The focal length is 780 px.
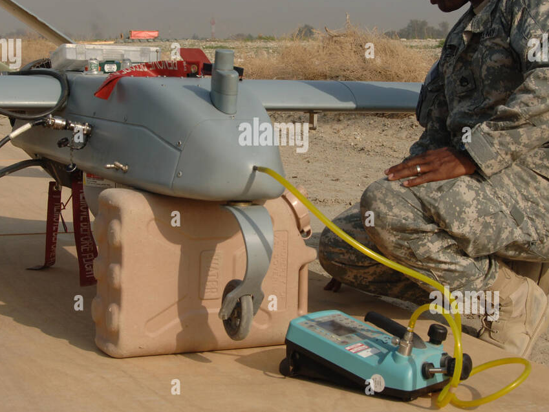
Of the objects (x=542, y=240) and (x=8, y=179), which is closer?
(x=542, y=240)

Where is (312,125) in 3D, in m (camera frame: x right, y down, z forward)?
(0.27, -0.58, 5.59)

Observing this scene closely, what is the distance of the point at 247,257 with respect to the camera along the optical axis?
125 inches

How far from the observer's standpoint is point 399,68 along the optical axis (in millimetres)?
15326

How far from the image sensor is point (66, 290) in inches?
179

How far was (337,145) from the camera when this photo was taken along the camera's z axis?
12561 mm

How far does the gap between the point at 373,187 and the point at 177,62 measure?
1.16m

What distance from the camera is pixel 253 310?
3.30m

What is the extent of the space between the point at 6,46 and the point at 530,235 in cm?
345

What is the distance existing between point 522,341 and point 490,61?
1.42m

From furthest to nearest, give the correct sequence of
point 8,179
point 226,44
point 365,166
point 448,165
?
point 226,44
point 365,166
point 8,179
point 448,165

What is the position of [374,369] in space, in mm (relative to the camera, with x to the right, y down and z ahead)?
(385, 627, 3018)

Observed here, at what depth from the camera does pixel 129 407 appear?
114 inches

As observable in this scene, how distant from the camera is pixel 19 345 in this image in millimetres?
3568

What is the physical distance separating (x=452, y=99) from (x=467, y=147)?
753mm

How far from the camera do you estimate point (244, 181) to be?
10.4 ft

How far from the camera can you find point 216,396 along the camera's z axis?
3025 millimetres

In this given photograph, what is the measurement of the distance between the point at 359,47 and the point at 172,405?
1445 cm

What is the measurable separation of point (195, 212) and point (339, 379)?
0.95m

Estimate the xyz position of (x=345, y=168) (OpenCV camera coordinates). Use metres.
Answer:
(0.97, -0.51, 10.53)

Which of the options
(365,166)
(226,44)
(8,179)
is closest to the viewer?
(8,179)

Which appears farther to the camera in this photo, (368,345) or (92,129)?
(92,129)

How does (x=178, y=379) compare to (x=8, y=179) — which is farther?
(x=8, y=179)
